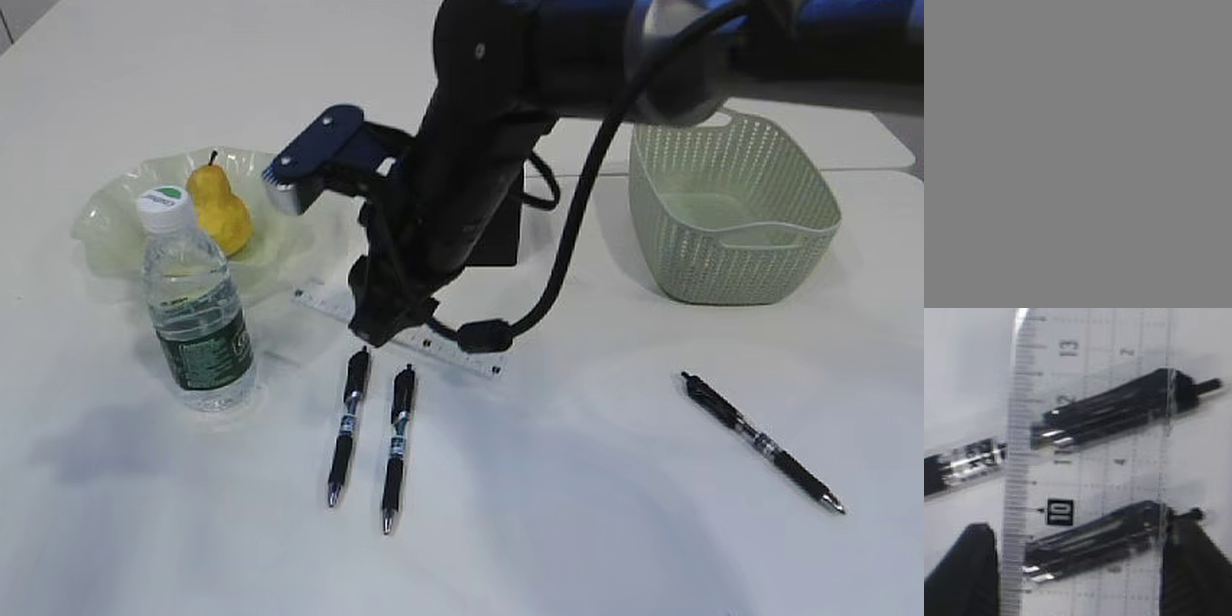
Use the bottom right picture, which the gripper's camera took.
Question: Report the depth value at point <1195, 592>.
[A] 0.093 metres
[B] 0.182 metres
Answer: [A] 0.093 metres

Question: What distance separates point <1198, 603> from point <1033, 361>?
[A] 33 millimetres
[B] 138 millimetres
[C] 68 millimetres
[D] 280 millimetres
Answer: [B] 138 millimetres

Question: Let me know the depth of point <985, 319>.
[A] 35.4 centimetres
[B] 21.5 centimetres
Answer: [B] 21.5 centimetres

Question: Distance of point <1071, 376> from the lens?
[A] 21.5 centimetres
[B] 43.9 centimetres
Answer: [A] 21.5 centimetres

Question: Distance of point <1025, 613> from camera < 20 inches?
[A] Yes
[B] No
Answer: [A] Yes

